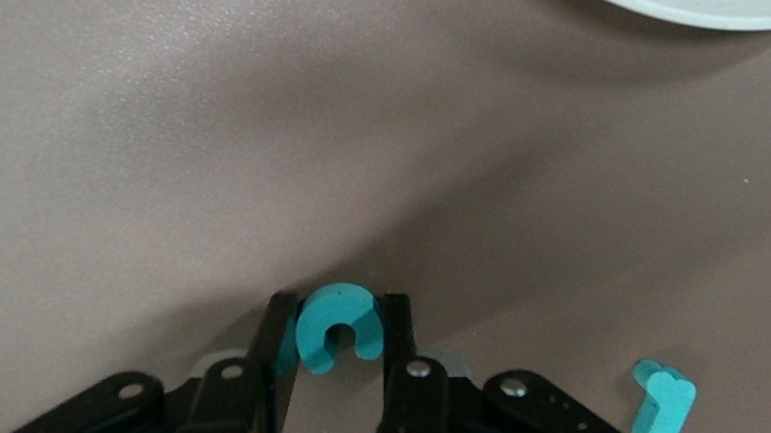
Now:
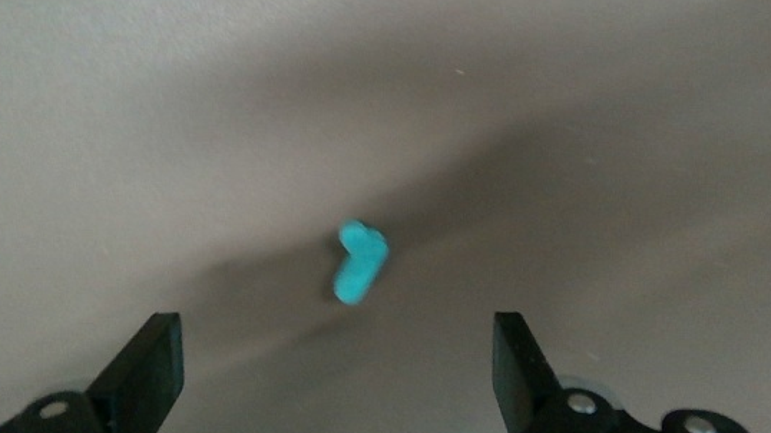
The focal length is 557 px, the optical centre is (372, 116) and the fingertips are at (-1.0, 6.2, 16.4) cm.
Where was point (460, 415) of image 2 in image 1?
out of view
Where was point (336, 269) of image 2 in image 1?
[637, 419]
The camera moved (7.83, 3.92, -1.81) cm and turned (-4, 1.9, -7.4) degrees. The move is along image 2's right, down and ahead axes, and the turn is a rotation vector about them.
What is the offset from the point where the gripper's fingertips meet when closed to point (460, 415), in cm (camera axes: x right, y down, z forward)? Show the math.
In image 1: out of view, so can't triangulate
Estimated depth ≈ 20.7 cm
Right of the camera = (x - centre x) * depth / focal length = (460 - 372) * 20.7 / 557 = 3.3 cm
Down from the camera = (y - centre y) * depth / focal length = (415 - 116) * 20.7 / 557 = 11.1 cm
Offset = (right, down, depth) - fingertips = (3.3, 11.1, 20.7) - (-1.0, 6.2, 16.4) = (4.3, 4.9, 4.3) cm
If I closed now, would that point be between the fingertips? no
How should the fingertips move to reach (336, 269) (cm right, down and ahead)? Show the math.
In image 1: (637, 419)
Lens distortion: small
With the camera's turn undone = (637, 419) rotated by (4, -1.9, 7.4) degrees = (569, 395)
Parallax in x = 569 - 336 = 233 px
Pixels from centre = 569 - 372 = 197 px
Depth = (focal length * move right - pixels from centre * move ahead) / parallax = (557 * 7.83 - 197 * (-1.81)) / 233 = (4361.31 - (-356.57)) / 233 = 4717.88 / 233 = 20.2 cm
Right of the camera = (x - centre x) * depth / focal length = (336 - 372) * 20.2 / 557 = -1.3 cm
Down from the camera = (y - centre y) * depth / focal length = (269 - 116) * 20.2 / 557 = 5.5 cm
Offset = (right, down, depth) - fingertips = (-1.3, 5.5, 20.2) - (-1.0, 6.2, 16.4) = (-0.3, -0.7, 3.8) cm
If I closed now, would that point be between the fingertips? no
